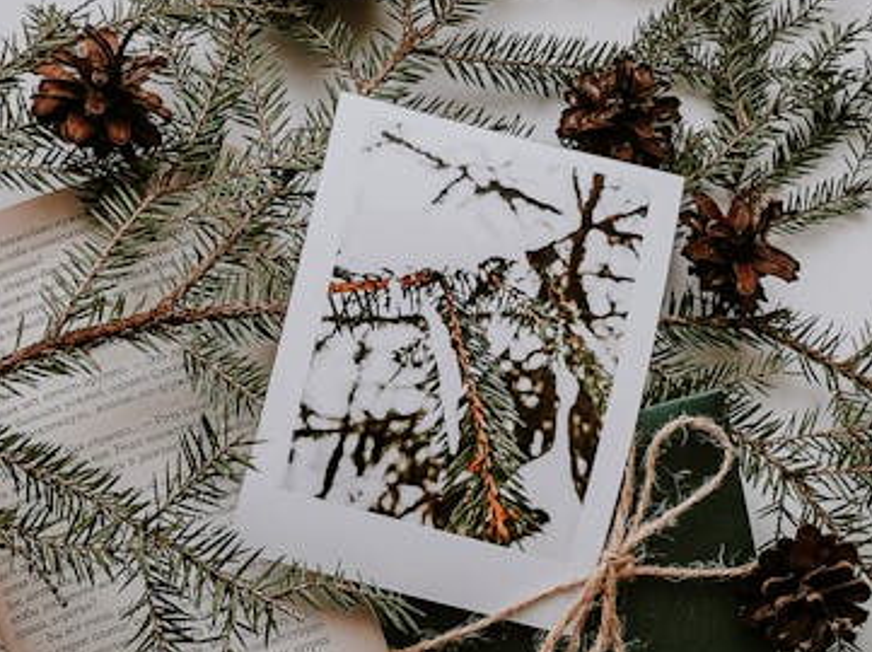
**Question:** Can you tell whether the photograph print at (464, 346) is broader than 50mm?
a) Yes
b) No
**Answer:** a) Yes

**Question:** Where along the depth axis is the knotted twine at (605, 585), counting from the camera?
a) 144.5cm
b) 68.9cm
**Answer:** b) 68.9cm

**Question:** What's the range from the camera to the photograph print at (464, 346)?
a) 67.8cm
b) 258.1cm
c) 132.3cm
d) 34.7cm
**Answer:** a) 67.8cm

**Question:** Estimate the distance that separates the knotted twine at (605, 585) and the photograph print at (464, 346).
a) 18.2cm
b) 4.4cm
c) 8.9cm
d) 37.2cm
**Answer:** c) 8.9cm

